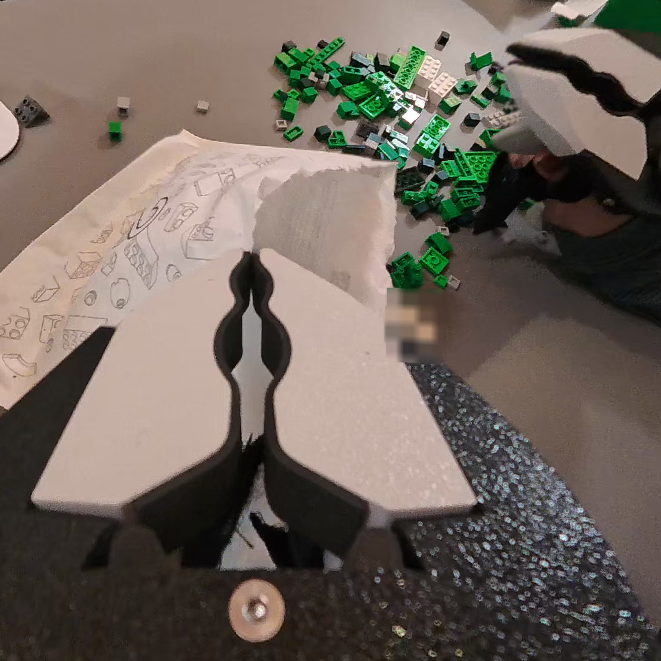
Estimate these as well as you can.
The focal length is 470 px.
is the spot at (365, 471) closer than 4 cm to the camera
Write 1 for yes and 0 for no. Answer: 0
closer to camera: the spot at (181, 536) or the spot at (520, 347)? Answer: the spot at (181, 536)
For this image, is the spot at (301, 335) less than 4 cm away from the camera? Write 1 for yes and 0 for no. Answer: 0
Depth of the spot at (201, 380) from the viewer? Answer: approximately 8.2 cm
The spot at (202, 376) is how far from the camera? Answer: approximately 8.2 cm
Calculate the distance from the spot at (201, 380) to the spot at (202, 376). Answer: approximately 0.1 cm
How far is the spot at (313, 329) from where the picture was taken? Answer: approximately 9.7 cm
